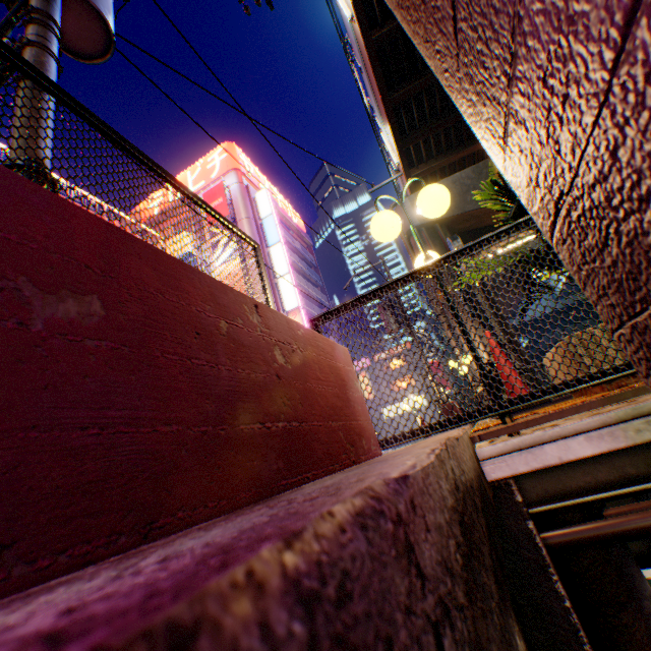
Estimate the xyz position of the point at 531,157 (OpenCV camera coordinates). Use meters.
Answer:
(0.71, -0.58, 1.13)

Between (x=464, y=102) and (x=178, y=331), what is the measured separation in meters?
1.60

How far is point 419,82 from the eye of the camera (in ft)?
30.7

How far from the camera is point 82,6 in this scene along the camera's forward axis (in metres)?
4.07

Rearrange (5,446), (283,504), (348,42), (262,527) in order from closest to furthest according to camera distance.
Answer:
1. (262,527)
2. (283,504)
3. (5,446)
4. (348,42)

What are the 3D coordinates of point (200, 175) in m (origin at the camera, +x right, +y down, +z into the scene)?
(-13.09, -15.76, 34.19)

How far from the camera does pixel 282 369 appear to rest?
1.37 m

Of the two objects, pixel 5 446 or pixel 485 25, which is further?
pixel 485 25

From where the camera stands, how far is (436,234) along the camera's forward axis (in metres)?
13.2

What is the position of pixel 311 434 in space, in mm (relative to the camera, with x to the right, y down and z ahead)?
(-58, 458, 1364)

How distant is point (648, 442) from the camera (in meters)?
1.97

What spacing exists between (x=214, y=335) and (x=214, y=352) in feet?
0.21

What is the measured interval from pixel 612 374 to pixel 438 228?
12156 millimetres

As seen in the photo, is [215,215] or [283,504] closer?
[283,504]

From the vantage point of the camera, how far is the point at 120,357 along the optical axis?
0.72 m

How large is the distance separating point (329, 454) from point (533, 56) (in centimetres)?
151

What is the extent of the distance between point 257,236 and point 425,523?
31.2 metres

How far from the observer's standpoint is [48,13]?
8.88ft

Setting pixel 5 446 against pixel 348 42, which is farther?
pixel 348 42

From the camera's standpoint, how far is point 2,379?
520 mm

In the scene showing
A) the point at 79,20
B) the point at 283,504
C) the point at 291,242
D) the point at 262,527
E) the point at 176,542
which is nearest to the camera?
the point at 262,527

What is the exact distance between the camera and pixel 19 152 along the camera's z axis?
203 cm

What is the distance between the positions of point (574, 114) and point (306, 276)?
3919 centimetres
